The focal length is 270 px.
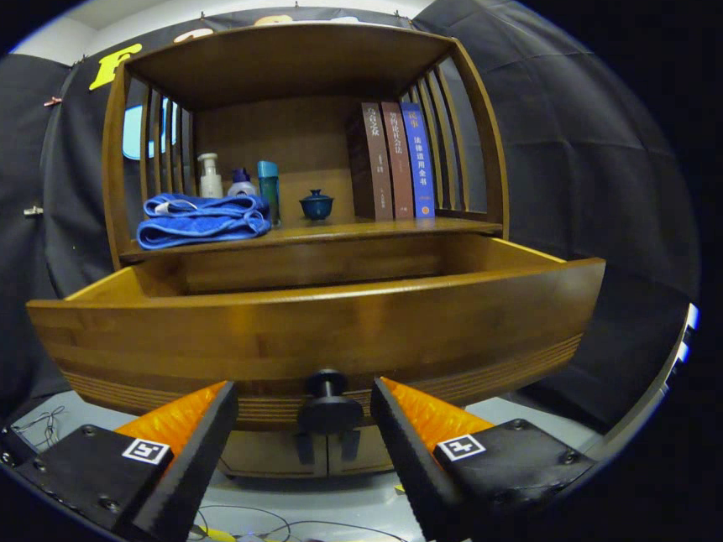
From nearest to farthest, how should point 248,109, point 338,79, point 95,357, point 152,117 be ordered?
point 95,357 < point 152,117 < point 338,79 < point 248,109

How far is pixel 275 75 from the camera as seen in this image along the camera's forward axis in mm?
398

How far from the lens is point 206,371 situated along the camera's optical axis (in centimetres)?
14.3

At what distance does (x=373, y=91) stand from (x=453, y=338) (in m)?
0.665

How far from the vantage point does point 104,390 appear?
130mm

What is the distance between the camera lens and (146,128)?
0.954 feet

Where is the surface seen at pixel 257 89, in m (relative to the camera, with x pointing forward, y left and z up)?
(0.453, 0.204, 0.472)

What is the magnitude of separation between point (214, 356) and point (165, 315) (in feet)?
0.134

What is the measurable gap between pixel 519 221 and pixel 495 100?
519 mm

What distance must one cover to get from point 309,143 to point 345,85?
0.192 meters

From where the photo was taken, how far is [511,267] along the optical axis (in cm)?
30.4

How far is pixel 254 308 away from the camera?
13.7 centimetres

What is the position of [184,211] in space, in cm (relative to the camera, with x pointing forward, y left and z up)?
(30.5, 23.3, 9.5)

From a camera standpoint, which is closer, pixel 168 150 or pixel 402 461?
pixel 402 461

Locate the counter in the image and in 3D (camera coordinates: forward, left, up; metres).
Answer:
(341,231), at (0.337, 0.024, 0.057)

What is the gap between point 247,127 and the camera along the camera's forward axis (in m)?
0.537

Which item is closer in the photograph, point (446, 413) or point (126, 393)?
point (446, 413)

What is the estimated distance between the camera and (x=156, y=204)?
0.292 metres
